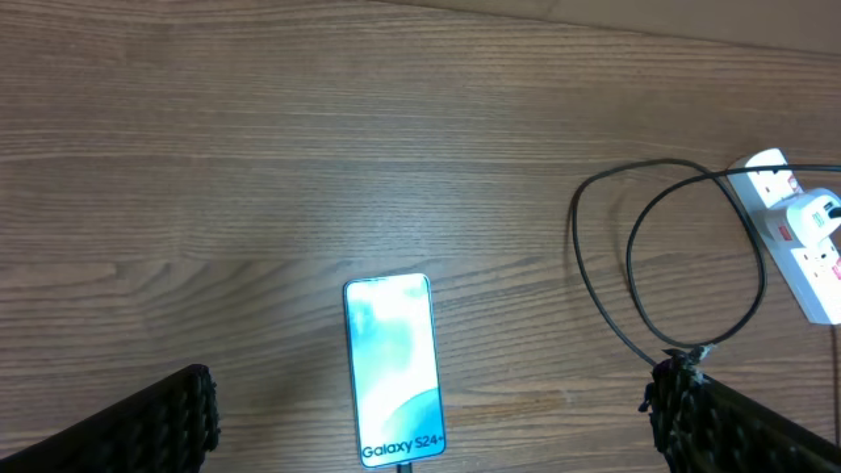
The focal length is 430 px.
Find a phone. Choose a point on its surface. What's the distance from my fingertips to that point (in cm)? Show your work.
Where the fingertips would meet: pixel (417, 388), depth ≈ 9.5 cm
Phone: pixel (401, 435), depth ≈ 36.3 cm
Ahead = object depth - fingertip depth = 36.3 - 9.5 = 26.8 cm
Right of the fingertips ≈ -1.6 cm
Down from the fingertips ≈ 13.5 cm
Total distance = sqrt(ahead^2 + right^2 + down^2) = sqrt(26.8^2 + (-1.6)^2 + 13.5^2) = 30.1 cm
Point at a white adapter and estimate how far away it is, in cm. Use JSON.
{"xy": [795, 225], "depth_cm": 43.3}
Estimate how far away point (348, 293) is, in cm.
36.8
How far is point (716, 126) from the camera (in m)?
0.493
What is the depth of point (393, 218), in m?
0.394
